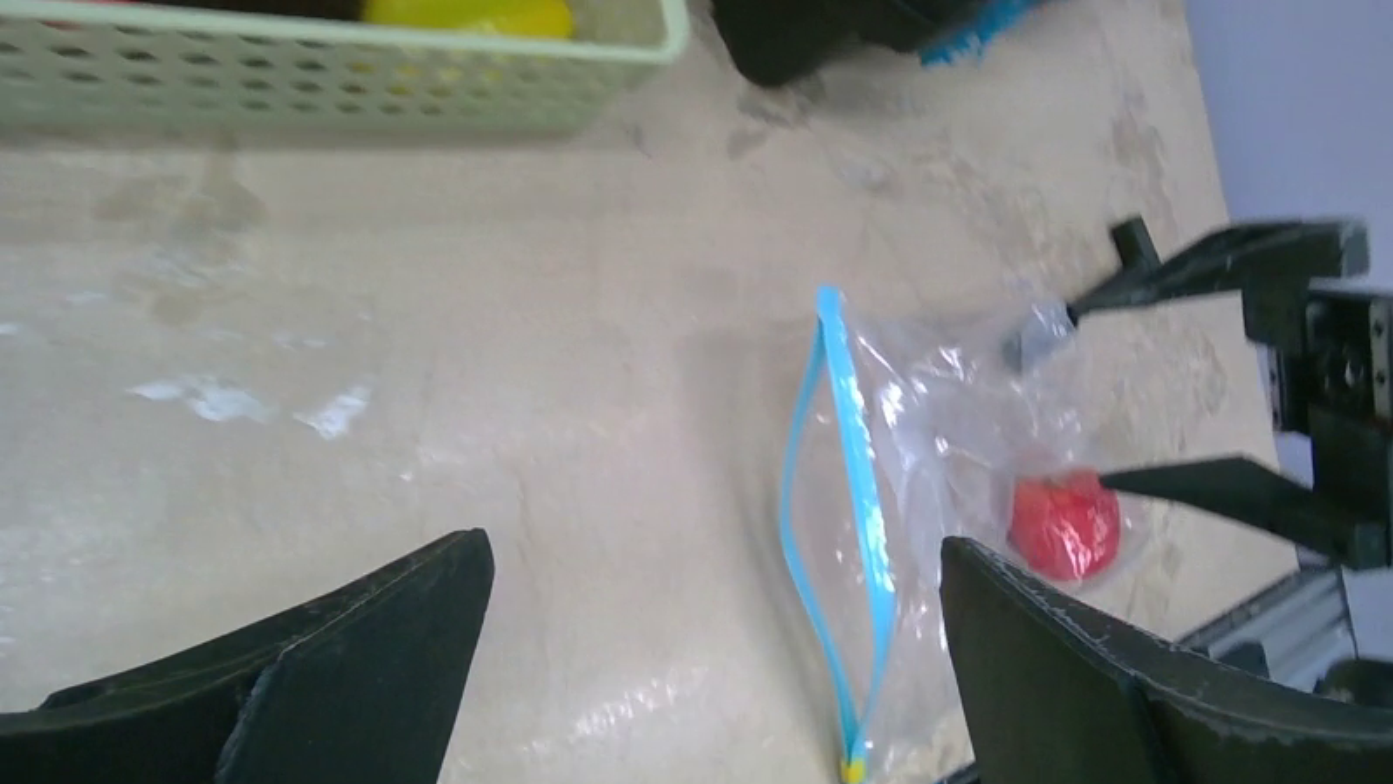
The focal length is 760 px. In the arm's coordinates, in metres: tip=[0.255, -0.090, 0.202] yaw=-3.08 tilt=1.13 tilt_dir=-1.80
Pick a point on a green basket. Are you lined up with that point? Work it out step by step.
Green basket: pixel (105, 61)
Where the gripper would land if it went straight down: (480, 561)
Gap right in the picture ≈ -0.132 m
Gap up in the picture ≈ 0.139 m
Picture right, in the arm's axes = (cos(yaw), sin(yaw)) = (cos(-3.08), sin(-3.08)) = (-0.998, -0.062)
Picture up, in the arm's axes = (-sin(yaw), cos(yaw)) = (0.062, -0.998)
Move = gap right × picture right + gap up × picture up = -0.132 × (-0.998, -0.062) + 0.139 × (0.062, -0.998) = (0.140, -0.131) m
Goal = tip + move = (0.255, -0.090) + (0.140, -0.131) = (0.395, -0.221) m
Distance to move = √(0.140² + (-0.131)²) = 0.192 m
Lined up (within 0.02 m)? 0.192 ≥ 0.02, so no
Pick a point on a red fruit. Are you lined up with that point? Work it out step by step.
Red fruit: pixel (1065, 507)
Where the gripper would land if it went straight down: (480, 561)
Gap right in the picture ≈ 0.320 m
Gap up in the picture ≈ 0.037 m
Picture right, in the arm's axes = (cos(yaw), sin(yaw)) = (cos(-3.08), sin(-3.08)) = (-0.998, -0.062)
Picture up, in the arm's axes = (-sin(yaw), cos(yaw)) = (0.062, -0.998)
Move = gap right × picture right + gap up × picture up = 0.320 × (-0.998, -0.062) + 0.037 × (0.062, -0.998) = (-0.317, -0.057) m
Goal = tip + move = (0.255, -0.090) + (-0.317, -0.057) = (-0.062, -0.147) m
Distance to move = √((-0.317)² + (-0.057)²) = 0.322 m
Lined up (within 0.02 m)? 0.322 ≥ 0.02, so no
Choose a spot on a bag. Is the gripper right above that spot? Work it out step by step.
Bag: pixel (938, 440)
Where the gripper would land if it went straight down: (480, 561)
Gap right in the picture ≈ 0.264 m
Gap up in the picture ≈ 0.078 m
Picture right, in the arm's axes = (cos(yaw), sin(yaw)) = (cos(-3.08), sin(-3.08)) = (-0.998, -0.062)
Picture up, in the arm's axes = (-sin(yaw), cos(yaw)) = (0.062, -0.998)
Move = gap right × picture right + gap up × picture up = 0.264 × (-0.998, -0.062) + 0.078 × (0.062, -0.998) = (-0.259, -0.094) m
Goal = tip + move = (0.255, -0.090) + (-0.259, -0.094) = (-0.004, -0.184) m
Distance to move = √((-0.259)² + (-0.094)²) = 0.276 m
Lined up (within 0.02 m)? 0.276 ≥ 0.02, so no
